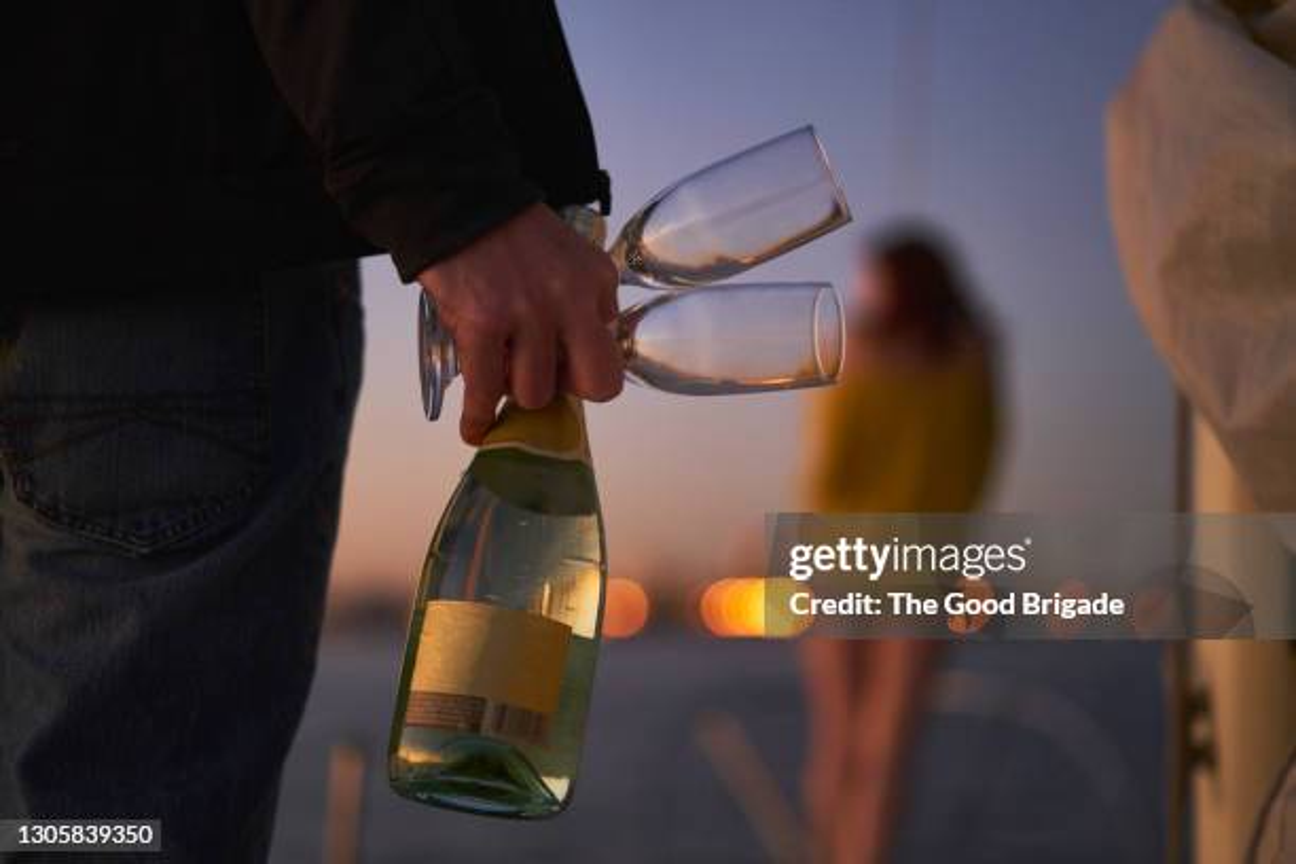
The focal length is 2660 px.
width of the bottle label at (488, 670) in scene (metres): 0.07
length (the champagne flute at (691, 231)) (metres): 0.23
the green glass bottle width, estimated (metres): 0.09
